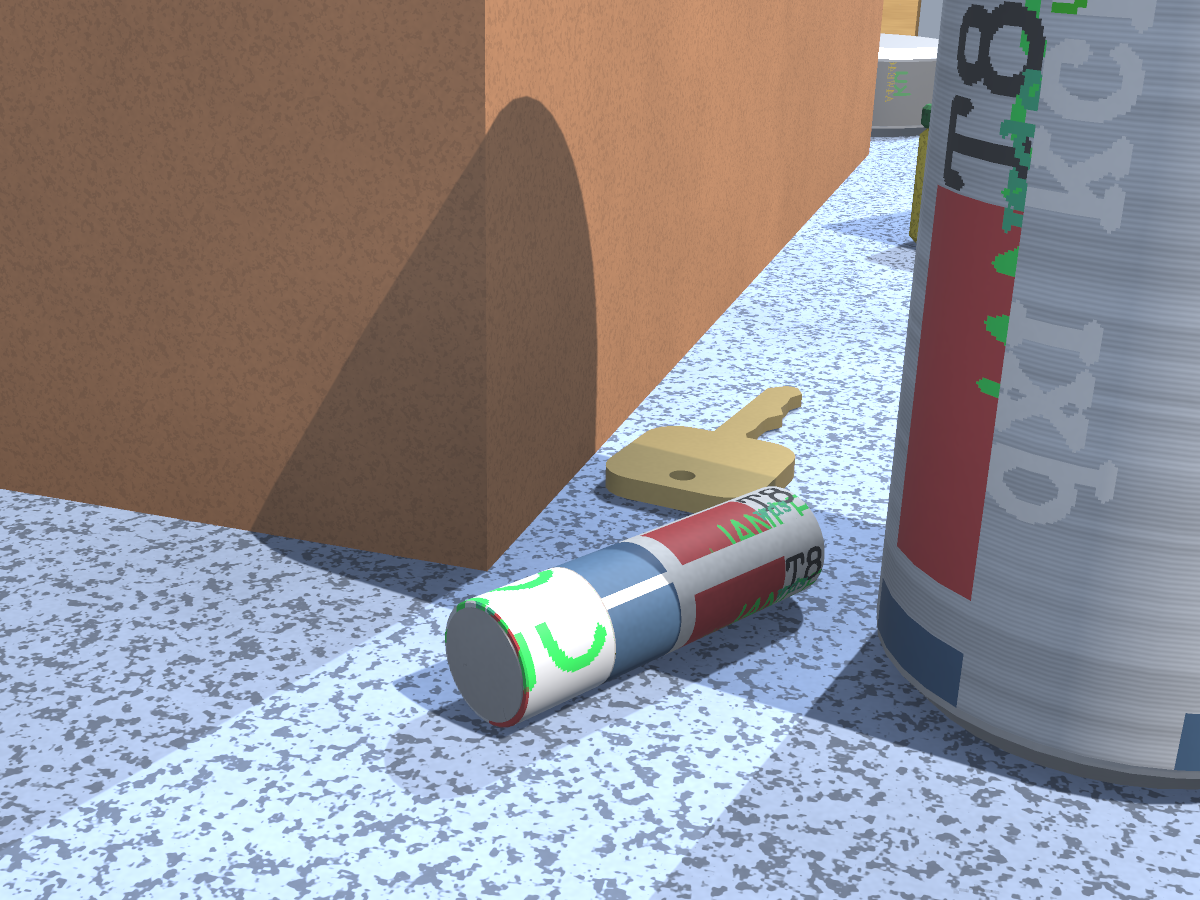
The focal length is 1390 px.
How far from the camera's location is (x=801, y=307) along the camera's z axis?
317mm

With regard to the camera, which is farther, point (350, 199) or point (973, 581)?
point (350, 199)

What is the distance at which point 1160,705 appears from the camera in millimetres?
136

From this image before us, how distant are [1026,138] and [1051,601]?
0.146 ft

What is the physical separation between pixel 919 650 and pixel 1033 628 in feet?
0.053

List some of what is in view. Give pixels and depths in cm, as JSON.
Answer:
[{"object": "key", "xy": [707, 458], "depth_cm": 21.8}]

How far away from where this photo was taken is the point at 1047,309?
12.9 cm

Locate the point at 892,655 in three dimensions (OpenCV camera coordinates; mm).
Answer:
(33, 23, 158)

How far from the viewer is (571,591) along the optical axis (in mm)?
151

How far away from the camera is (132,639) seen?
0.167 m

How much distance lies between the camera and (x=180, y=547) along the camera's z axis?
0.627 ft

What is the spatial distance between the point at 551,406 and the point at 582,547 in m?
0.022

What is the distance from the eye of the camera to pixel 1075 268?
126 mm

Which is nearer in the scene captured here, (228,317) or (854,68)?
(228,317)

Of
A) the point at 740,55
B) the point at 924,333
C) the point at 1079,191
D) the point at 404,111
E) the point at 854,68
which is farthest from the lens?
the point at 854,68

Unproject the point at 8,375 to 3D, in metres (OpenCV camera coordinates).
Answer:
(-0.085, -0.011, 0.200)

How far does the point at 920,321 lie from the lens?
0.147 meters

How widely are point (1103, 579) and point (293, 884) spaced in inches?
3.18
